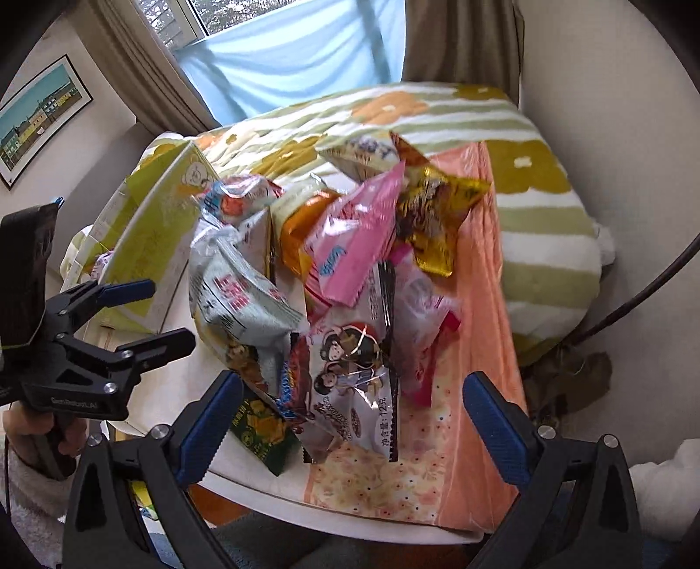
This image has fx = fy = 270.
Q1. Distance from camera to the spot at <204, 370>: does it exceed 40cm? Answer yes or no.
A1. No

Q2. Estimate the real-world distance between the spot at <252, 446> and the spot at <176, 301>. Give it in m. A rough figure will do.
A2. 0.23m

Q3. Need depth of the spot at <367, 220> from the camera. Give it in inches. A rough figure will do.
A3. 7in

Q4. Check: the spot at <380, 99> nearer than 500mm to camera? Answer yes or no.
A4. No

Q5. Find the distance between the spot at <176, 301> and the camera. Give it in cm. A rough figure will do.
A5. 32cm

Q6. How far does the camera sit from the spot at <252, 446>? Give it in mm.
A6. 200mm

